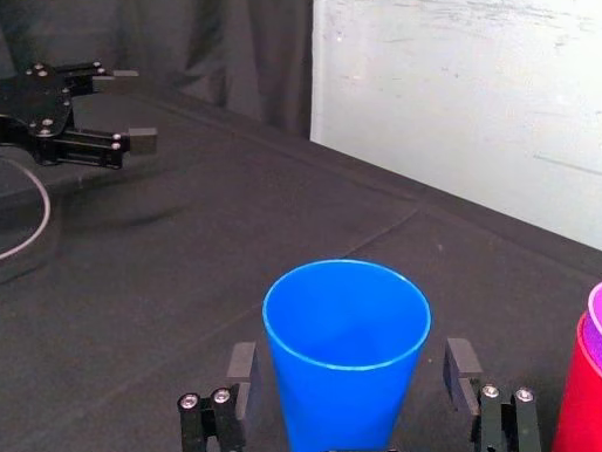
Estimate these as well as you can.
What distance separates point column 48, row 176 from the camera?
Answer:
~47.1 cm
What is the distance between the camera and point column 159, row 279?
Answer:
~32.6 cm
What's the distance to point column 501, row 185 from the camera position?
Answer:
~70.2 cm
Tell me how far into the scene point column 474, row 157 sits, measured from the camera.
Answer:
~71.8 cm
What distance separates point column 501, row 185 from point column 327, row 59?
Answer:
~40.2 cm
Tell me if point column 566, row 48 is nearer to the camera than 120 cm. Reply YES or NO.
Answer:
YES
